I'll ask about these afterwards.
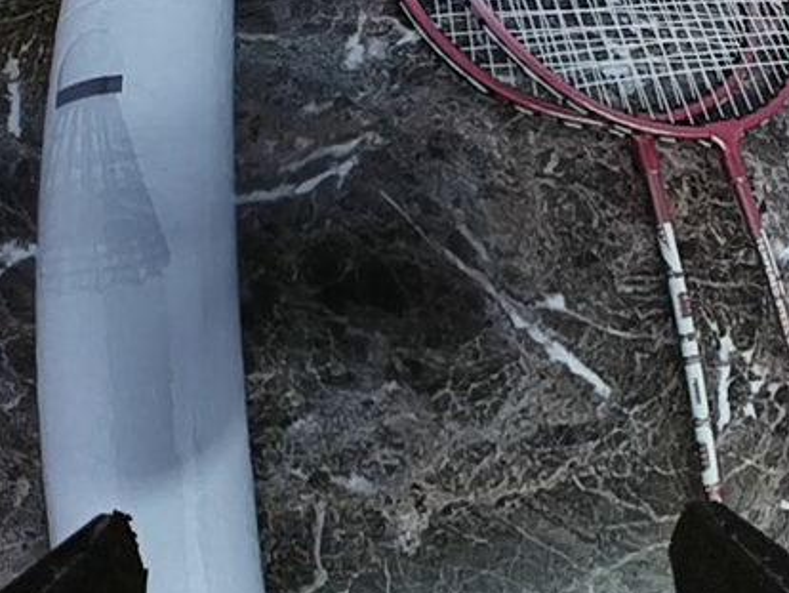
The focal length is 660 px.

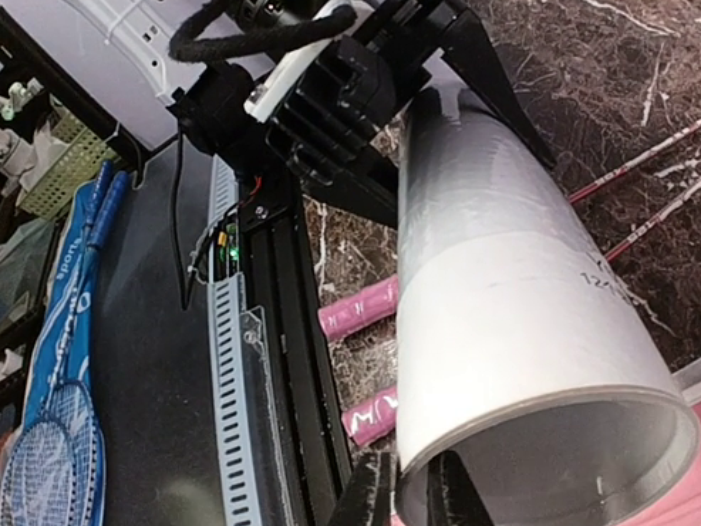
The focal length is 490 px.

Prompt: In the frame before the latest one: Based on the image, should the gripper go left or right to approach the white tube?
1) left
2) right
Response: 1)

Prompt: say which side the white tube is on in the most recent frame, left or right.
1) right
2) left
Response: 1)

